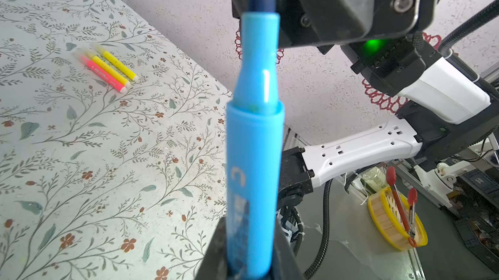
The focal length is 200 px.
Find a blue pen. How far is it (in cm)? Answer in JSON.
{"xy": [256, 106], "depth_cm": 4.9}
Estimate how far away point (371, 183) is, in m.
0.735
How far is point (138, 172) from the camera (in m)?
0.372
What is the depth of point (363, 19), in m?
0.080
